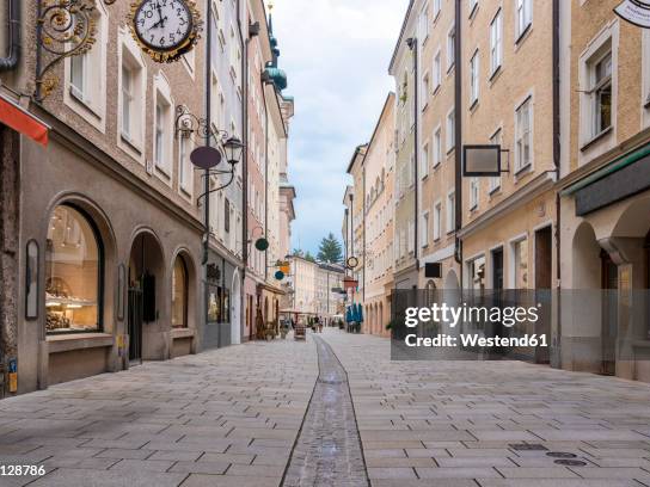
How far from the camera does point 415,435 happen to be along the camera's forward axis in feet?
22.5

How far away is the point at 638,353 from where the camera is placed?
12.2 m

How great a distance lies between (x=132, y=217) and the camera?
14.5 m

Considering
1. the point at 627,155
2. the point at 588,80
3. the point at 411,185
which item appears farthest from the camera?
the point at 411,185

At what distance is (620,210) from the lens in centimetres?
1230

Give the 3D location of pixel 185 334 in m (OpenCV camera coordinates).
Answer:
(-3.69, 2.43, 19.45)

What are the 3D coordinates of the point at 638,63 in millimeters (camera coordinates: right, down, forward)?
(5074, -2909, 11859)

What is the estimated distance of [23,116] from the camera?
27.0ft

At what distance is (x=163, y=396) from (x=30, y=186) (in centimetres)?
328

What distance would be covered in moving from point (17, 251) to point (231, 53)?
21.8m

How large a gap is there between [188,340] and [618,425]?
14.5m

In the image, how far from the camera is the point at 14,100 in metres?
9.20

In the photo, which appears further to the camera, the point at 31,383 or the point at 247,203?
the point at 247,203

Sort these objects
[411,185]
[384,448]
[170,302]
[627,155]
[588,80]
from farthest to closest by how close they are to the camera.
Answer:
[411,185] > [170,302] > [588,80] > [627,155] > [384,448]

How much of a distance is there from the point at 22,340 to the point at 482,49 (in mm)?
17407

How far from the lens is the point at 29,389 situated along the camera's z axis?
31.3ft

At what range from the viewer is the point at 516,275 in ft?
61.4

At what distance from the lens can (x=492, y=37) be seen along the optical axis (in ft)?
69.9

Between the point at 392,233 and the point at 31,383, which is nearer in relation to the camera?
the point at 31,383

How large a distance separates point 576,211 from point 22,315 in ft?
33.2

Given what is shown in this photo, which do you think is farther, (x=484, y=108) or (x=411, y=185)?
(x=411, y=185)

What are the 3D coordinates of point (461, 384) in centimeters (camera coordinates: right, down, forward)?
(222, 230, 1191)

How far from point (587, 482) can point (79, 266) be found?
958 cm
